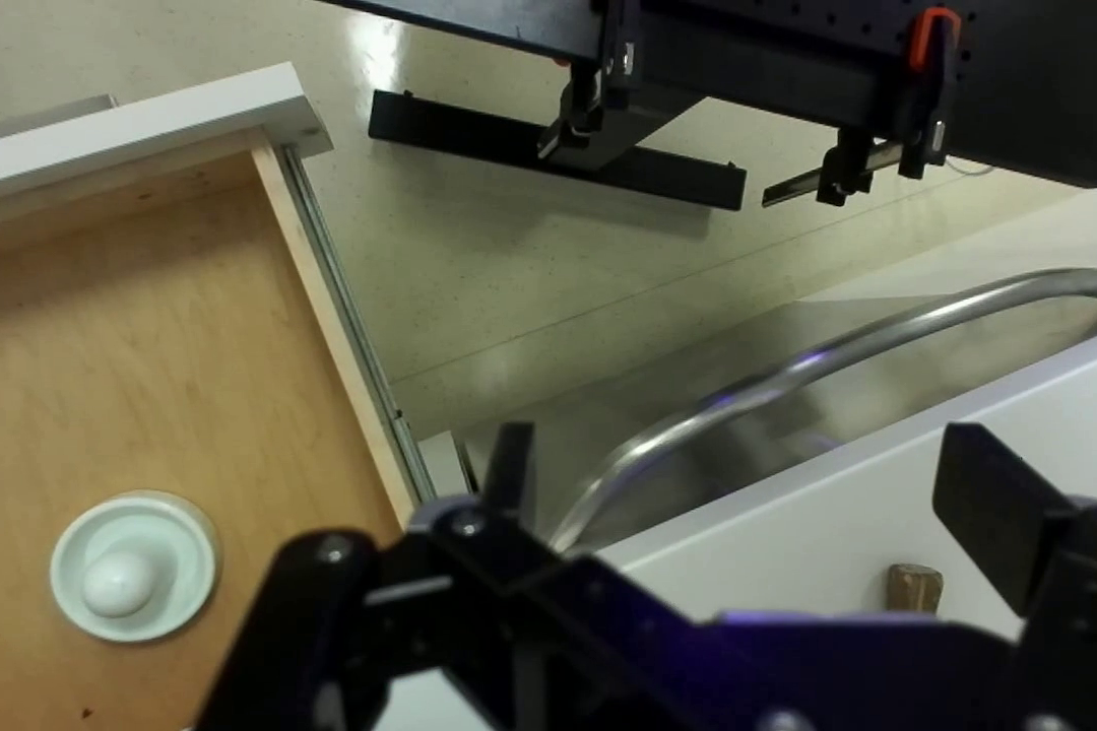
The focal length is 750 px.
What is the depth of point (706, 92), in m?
0.471
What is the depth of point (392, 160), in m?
1.131
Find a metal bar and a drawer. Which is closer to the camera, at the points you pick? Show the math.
Metal bar: pixel (442, 128), depth ~ 109.1 cm
Drawer: pixel (153, 369), depth ~ 51.7 cm
Comparison: 51.7 < 109.1
Closer to the camera: drawer
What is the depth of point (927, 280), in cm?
116.3
